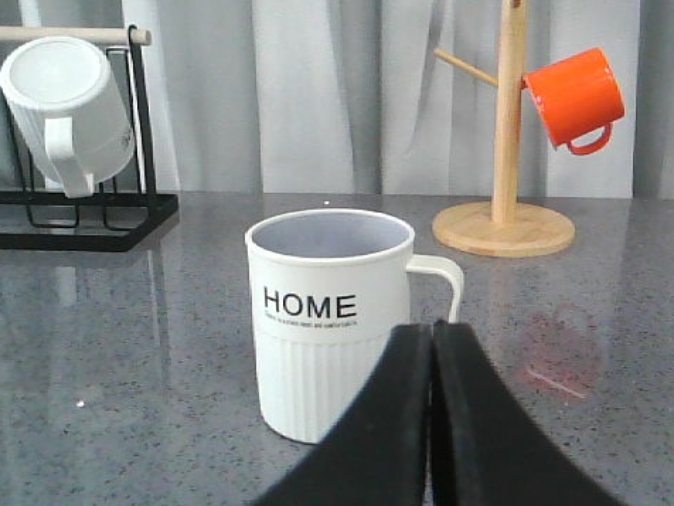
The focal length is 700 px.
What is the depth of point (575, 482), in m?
0.07
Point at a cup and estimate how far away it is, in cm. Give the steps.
Location: (57, 80)
Edge pixels: (38, 38), (101, 181)
Apparent span = sqrt((101 - 38)^2 + (181 - 38)^2) = 156 px
Physical span: about 12.0 cm
Depth = focal length * physical span / apparent span = 700 * 12.0 / 156 = 53.8 cm
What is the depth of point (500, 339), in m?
0.45
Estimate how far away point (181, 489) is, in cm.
30.4
